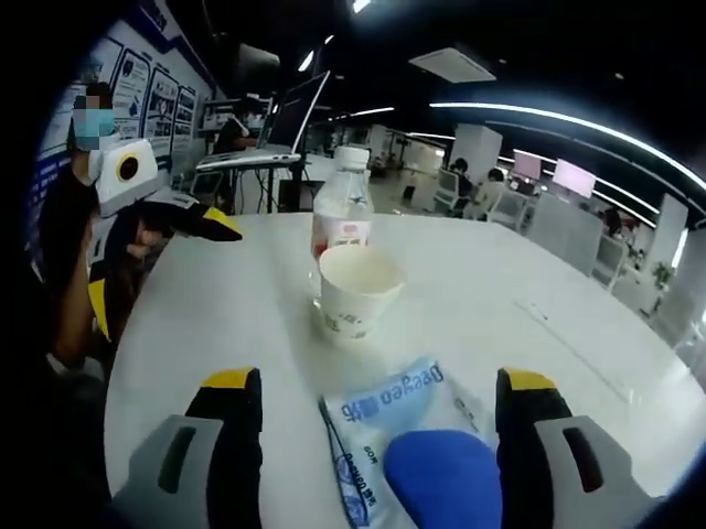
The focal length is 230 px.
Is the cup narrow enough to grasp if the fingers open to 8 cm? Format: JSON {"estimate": true}
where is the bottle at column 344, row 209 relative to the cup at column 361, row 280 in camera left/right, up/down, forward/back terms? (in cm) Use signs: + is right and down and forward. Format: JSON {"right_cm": -1.7, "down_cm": -6.4, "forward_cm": 2.4}
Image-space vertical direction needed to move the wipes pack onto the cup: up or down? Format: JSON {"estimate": "up"}
